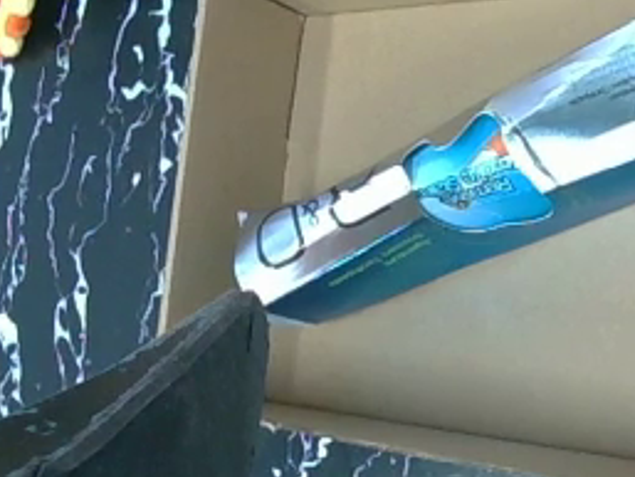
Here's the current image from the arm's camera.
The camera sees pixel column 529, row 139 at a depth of 32.3 cm.
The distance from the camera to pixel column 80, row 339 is 52.9 cm.
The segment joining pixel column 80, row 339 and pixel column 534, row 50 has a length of 28.4 cm.
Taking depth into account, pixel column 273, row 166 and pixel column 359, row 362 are 9.7 cm apart.
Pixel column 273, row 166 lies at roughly 44.3 cm from the camera.
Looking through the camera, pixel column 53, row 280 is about 54.8 cm away.
